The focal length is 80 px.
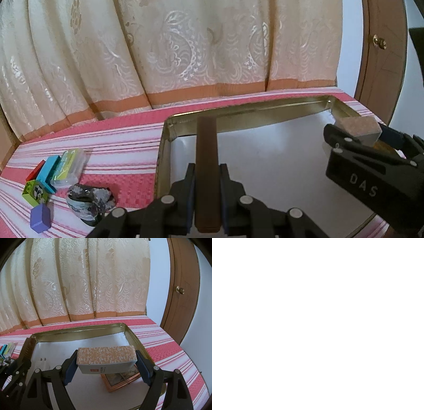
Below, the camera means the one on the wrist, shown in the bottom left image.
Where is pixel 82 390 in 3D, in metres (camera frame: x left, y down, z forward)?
(0.045, 0.113, 0.115)

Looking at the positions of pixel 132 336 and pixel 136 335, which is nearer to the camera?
pixel 132 336

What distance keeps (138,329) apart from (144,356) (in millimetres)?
166

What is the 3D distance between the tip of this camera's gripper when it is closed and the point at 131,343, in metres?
0.091

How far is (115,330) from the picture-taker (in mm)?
235

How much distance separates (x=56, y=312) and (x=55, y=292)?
85 mm

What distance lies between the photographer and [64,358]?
0.169 m

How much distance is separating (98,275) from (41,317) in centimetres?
30.6

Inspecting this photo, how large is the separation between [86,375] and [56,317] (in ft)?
0.921

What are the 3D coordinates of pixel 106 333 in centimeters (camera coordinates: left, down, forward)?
(0.2, 1.2, 23.4)

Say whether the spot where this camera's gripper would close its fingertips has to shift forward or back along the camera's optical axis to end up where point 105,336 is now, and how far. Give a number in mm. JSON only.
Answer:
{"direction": "forward", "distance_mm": 103}

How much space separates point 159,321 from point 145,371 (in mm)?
612

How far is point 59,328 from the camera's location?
0.290 m

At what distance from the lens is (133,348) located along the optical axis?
0.105 metres

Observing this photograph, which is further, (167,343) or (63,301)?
(63,301)

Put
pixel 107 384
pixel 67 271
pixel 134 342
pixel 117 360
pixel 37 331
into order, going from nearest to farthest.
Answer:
pixel 117 360 → pixel 107 384 → pixel 134 342 → pixel 67 271 → pixel 37 331

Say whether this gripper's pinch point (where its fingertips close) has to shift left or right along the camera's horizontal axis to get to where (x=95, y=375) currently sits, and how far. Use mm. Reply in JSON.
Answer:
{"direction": "left", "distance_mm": 24}

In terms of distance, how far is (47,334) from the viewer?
190 mm

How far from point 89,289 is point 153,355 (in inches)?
11.80

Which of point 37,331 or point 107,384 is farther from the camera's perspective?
point 37,331

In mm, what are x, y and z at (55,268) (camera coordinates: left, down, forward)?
(183, -213, 184)

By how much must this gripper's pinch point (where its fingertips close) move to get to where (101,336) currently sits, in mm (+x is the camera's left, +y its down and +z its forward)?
(18, -14, 103)

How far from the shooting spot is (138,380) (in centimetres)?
13.0

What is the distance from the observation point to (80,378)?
135mm

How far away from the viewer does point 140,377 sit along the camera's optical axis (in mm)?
134

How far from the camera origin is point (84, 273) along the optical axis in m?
0.223

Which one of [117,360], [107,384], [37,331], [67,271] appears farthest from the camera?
[37,331]
